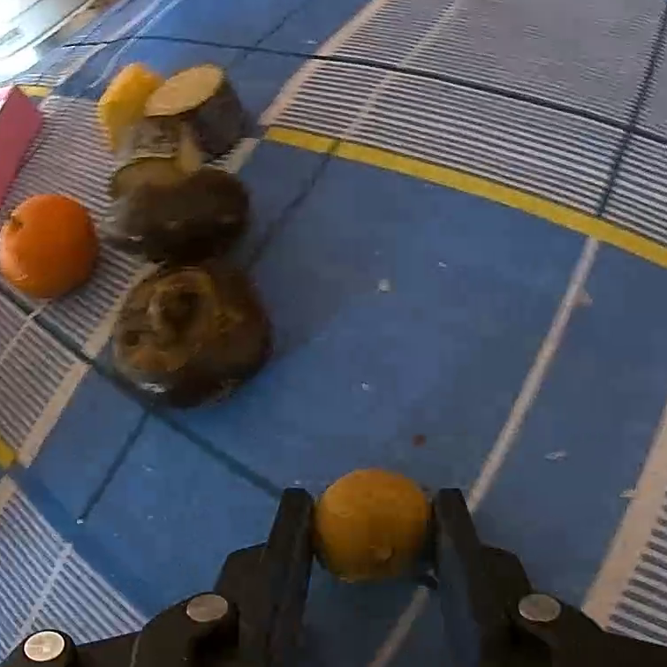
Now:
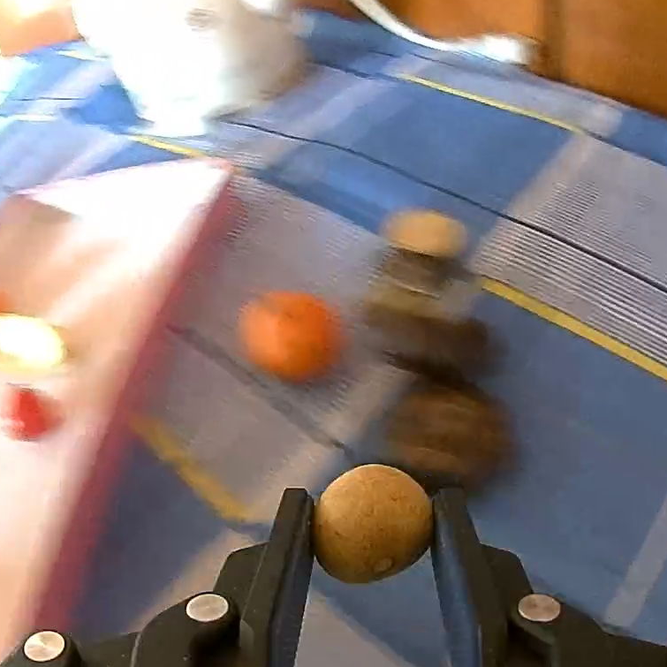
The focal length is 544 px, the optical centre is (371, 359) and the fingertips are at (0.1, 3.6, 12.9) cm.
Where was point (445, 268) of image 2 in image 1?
[198, 125]
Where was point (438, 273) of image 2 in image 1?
[175, 131]
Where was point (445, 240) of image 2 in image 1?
[192, 92]
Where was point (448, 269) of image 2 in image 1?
[220, 126]
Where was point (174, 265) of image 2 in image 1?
out of view
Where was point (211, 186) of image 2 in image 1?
out of view
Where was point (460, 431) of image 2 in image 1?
[188, 316]
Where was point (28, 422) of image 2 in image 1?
out of view
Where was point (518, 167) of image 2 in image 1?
[339, 5]
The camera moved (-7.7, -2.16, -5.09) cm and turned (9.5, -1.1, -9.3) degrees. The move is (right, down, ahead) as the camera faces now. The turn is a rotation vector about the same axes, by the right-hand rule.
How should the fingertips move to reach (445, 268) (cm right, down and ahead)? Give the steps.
Match in image 1: (198, 125)
Lens distortion: large, but it mostly cancels out here
Without the rotation = (198, 125) rotated by (-9.5, 1.1, 9.3) degrees = (249, 204)
Parallax in x = 249 - 445 = -196 px
Pixels from centre = 249 - 371 = -122 px
Depth = (focal length × move right - pixels from centre × move ahead) / parallax = (544 × (-7.7) - (-122) × (-5.09)) / (-196) = (-4188.8 - 620.98) / (-196) = -4809.78 / (-196) = 24.5 cm
Right of the camera = (x - centre x) × depth / focal length = (445 - 371) × 24.5 / 544 = 3.3 cm
Down from the camera = (y - centre y) × depth / focal length = (268 - 359) × 24.5 / 544 = -4.1 cm
Offset = (right, down, depth) - fingertips = (3.3, -4.1, 24.5) - (0.1, 3.6, 12.9) = (3.2, -7.7, 11.6) cm
Would the fingertips close on that exact spot? no
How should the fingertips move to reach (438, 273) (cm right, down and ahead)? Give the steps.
Match in image 1: (175, 131)
Lens distortion: large, but it mostly cancels out here
Without the rotation = (175, 131) rotated by (-9.5, 1.1, 9.3) degrees = (227, 206)
Parallax in x = 227 - 438 = -211 px
Pixels from centre = 227 - 371 = -144 px
Depth = (focal length × move right - pixels from centre × move ahead) / parallax = (544 × (-7.7) - (-144) × (-5.09)) / (-211) = (-4188.8 - 732.96) / (-211) = -4921.76 / (-211) = 23.3 cm
Right of the camera = (x - centre x) × depth / focal length = (438 - 371) × 23.3 / 544 = 2.9 cm
Down from the camera = (y - centre y) × depth / focal length = (273 - 359) × 23.3 / 544 = -3.7 cm
Offset = (right, down, depth) - fingertips = (2.9, -3.7, 23.3) - (0.1, 3.6, 12.9) = (2.8, -7.3, 10.4) cm
Would the fingertips close on that exact spot? no
